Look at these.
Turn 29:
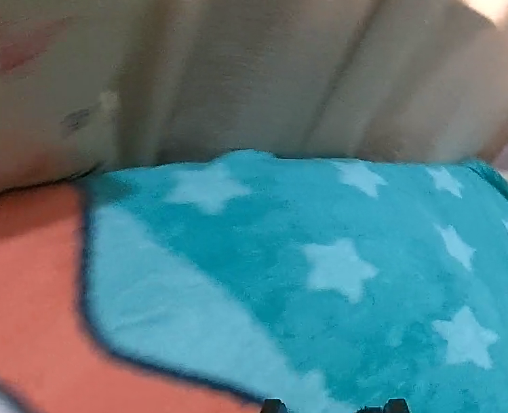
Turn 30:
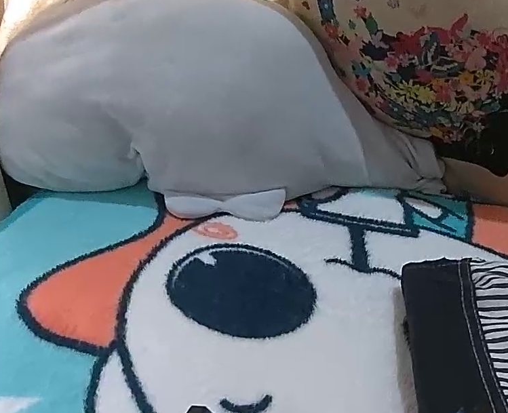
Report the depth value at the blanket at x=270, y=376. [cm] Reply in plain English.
The depth of the blanket at x=270, y=376 is 20.7 centimetres.
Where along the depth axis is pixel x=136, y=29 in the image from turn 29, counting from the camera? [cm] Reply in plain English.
The depth of pixel x=136, y=29 in the image from turn 29 is 23.1 centimetres.
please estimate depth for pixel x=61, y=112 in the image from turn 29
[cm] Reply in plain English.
Along the camera's viewing axis, pixel x=61, y=112 in the image from turn 29 is 21.0 centimetres out.
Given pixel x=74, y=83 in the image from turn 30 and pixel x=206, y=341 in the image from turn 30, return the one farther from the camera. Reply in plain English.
Comparing pixel x=74, y=83 in the image from turn 30 with pixel x=206, y=341 in the image from turn 30, the object at greater depth is pixel x=74, y=83 in the image from turn 30.
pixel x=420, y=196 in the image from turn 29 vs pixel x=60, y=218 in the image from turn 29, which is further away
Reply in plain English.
As for pixel x=420, y=196 in the image from turn 29 and pixel x=60, y=218 in the image from turn 29, the farther away is pixel x=420, y=196 in the image from turn 29.
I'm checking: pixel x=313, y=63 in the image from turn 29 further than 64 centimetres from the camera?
Nope
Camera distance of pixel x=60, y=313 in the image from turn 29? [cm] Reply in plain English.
Seen from the camera, pixel x=60, y=313 in the image from turn 29 lies at a depth of 20.1 centimetres.
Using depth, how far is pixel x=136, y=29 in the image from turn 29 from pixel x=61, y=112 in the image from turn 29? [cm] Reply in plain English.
As the crow flies, pixel x=136, y=29 in the image from turn 29 to pixel x=61, y=112 in the image from turn 29 is 6.6 centimetres.
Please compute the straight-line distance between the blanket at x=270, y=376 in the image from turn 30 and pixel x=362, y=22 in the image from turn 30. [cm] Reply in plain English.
Measured point to point, the blanket at x=270, y=376 in the image from turn 30 and pixel x=362, y=22 in the image from turn 30 are 26.7 centimetres apart.
